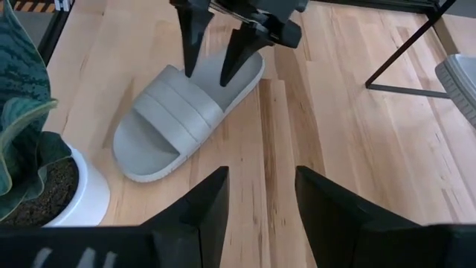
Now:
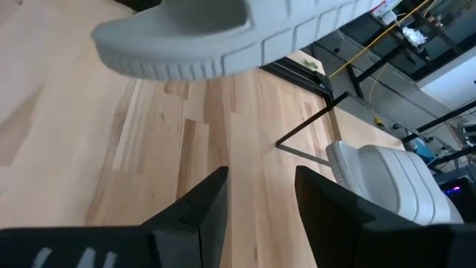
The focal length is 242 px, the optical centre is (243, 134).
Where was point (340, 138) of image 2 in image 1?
[456, 51]
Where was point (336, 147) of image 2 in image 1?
[451, 63]
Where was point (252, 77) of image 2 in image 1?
[324, 16]
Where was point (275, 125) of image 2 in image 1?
[362, 64]
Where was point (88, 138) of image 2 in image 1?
hidden
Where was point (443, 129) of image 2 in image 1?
out of view
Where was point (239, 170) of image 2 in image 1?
[326, 120]
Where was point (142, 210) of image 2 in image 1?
[234, 172]
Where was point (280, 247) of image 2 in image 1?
[388, 197]
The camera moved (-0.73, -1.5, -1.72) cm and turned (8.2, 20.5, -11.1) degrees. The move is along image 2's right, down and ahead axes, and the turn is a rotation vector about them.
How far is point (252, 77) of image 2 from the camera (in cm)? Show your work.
In image 1: (324, 16)
Lens distortion: small
With the camera's turn undone = (324, 16) rotated by (-8.2, -20.5, 11.1) degrees = (249, 70)
Parallax in y = 70 − 77 = -7 px, too small to triangulate
Estimated depth ≈ 58.2 cm
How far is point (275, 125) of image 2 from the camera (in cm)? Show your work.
In image 1: (362, 64)
Lens distortion: small
With the camera's turn undone = (362, 64) rotated by (-8.2, -20.5, 11.1) degrees = (272, 119)
Parallax in y = 119 − 125 = -6 px, too small to triangulate
Estimated depth ≈ 53.5 cm
